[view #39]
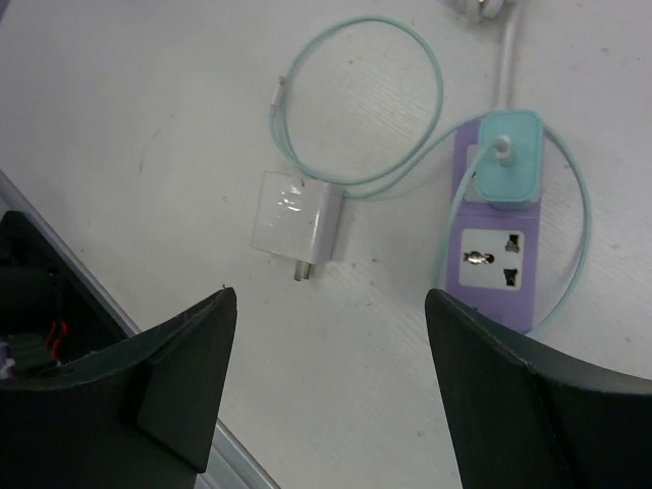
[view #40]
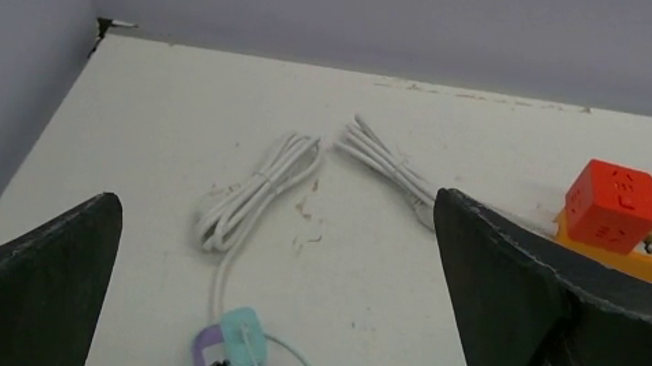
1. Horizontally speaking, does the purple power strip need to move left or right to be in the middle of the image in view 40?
right
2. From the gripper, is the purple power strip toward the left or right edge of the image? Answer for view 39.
right
